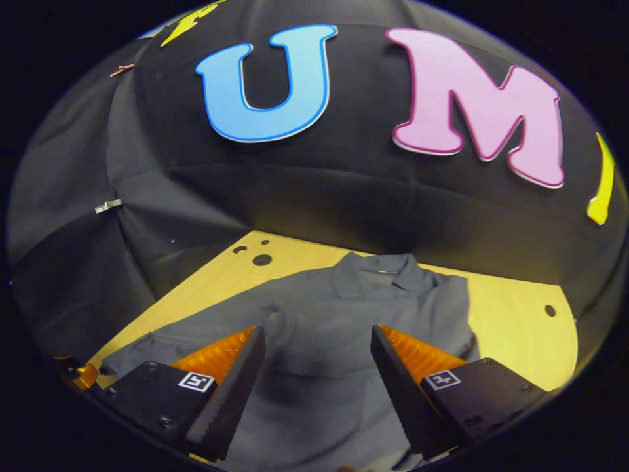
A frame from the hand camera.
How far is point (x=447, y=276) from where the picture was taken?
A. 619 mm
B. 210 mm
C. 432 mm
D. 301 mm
C
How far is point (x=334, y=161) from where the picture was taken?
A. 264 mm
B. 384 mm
B
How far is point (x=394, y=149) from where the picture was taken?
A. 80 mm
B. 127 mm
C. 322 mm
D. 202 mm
C
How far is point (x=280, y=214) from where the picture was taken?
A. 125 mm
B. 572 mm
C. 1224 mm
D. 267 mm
B
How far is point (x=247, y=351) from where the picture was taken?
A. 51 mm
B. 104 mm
B
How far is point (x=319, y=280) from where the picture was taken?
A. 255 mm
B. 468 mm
B
